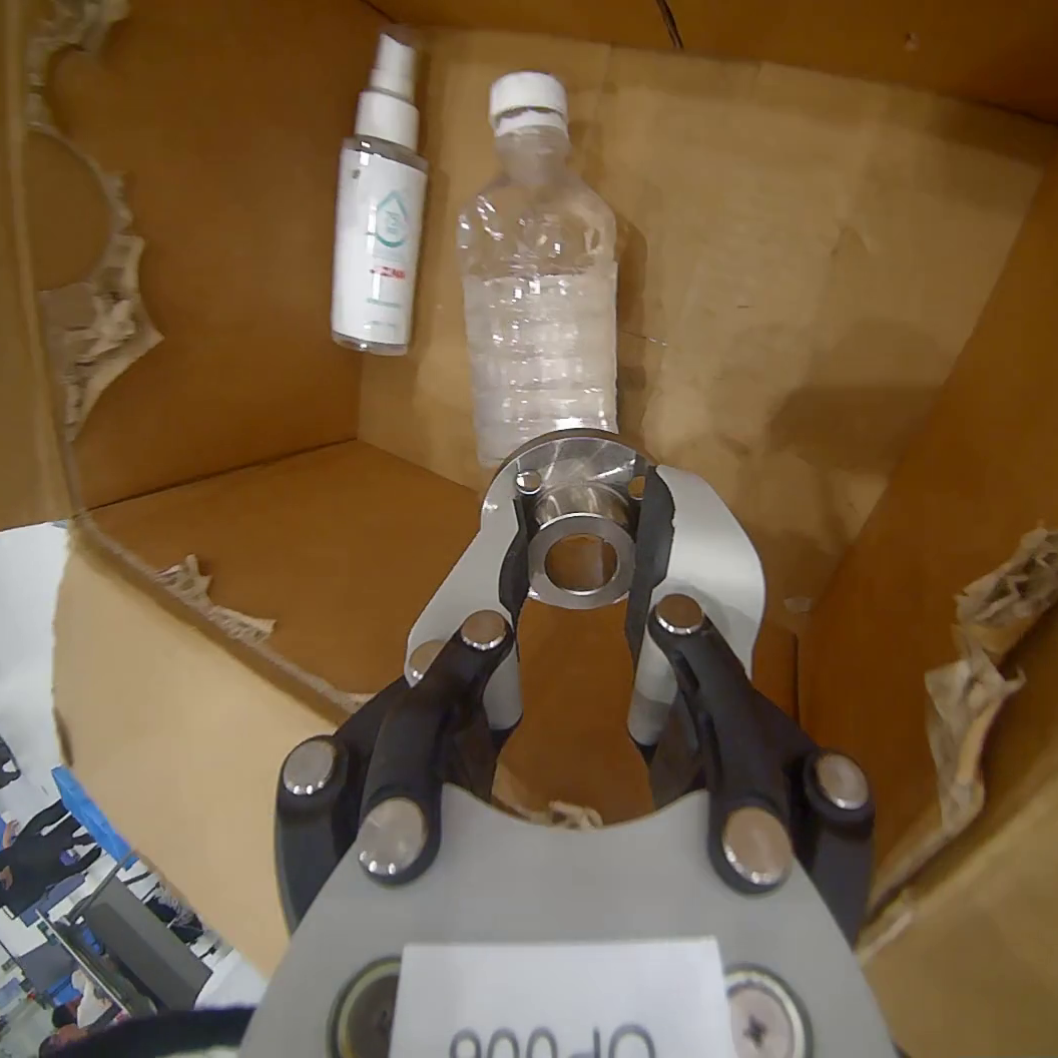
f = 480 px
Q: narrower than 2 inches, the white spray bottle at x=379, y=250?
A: Yes.
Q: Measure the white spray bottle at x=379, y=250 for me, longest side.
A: 14.9 centimeters.
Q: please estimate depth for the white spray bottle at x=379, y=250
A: 22.8 centimeters.
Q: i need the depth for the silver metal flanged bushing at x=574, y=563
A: 14.1 centimeters.
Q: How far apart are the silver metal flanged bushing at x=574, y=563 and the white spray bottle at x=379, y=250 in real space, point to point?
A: 19.2 centimeters.
